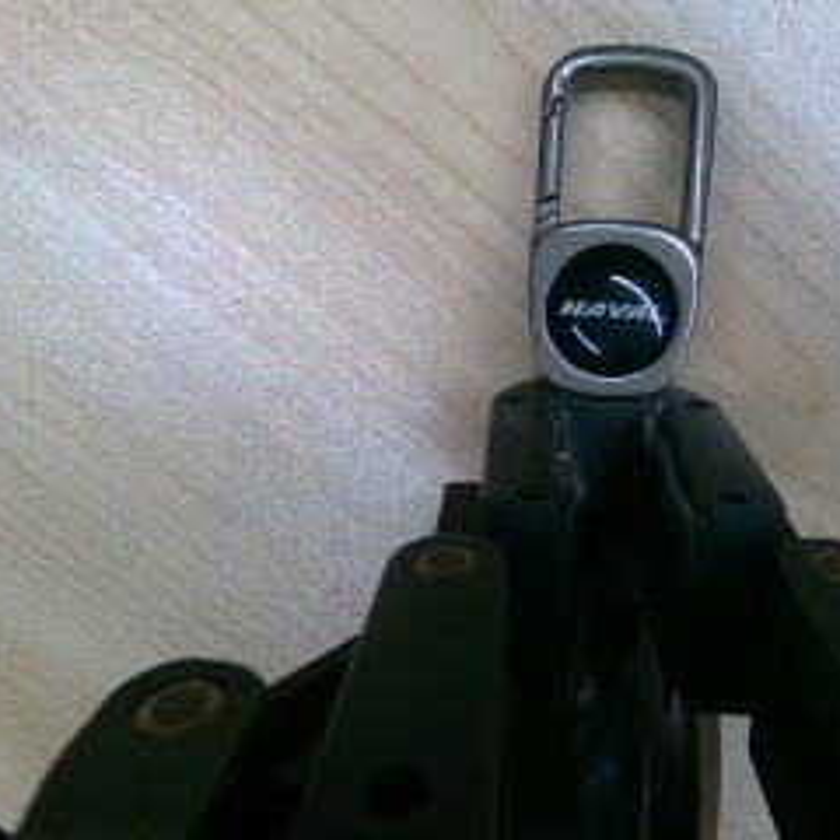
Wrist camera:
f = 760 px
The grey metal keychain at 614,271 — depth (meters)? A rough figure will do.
0.08m.
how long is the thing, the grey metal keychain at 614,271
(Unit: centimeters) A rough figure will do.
4cm.
